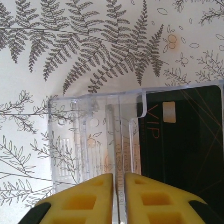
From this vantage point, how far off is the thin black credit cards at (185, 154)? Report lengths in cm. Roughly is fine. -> ~9cm
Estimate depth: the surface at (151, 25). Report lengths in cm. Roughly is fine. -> ~17cm
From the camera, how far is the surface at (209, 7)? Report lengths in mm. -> ~179mm
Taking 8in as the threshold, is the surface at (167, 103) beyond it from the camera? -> no
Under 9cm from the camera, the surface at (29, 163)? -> no
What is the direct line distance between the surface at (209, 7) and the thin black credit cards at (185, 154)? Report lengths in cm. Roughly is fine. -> ~17cm
